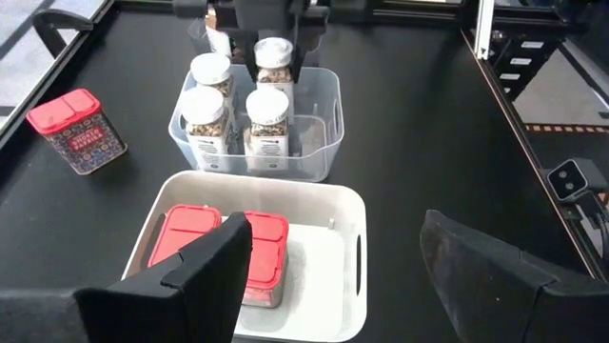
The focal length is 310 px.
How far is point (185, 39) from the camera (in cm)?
57.7
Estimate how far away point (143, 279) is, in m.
0.06
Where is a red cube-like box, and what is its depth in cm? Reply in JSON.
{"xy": [77, 131], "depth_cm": 34.9}
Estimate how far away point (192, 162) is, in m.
0.37
